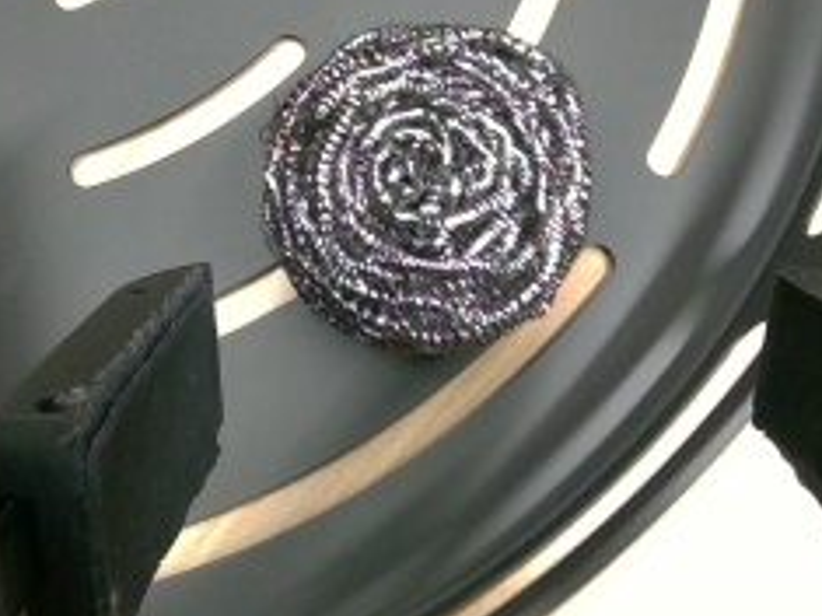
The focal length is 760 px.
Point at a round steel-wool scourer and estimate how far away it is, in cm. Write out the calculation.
Pixel: (431, 190)
Edges: (426, 26), (426, 351)
Size in pixels = 351 - 26 = 325 px
True size ≈ 5.6 cm
Distance = focal length · true size / size in pixels = 760 · 5.6 / 325 = 13.1 cm
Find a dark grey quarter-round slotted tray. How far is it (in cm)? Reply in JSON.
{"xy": [767, 54], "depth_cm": 17.3}
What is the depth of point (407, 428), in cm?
15.5
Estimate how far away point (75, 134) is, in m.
0.164
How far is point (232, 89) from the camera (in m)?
0.167
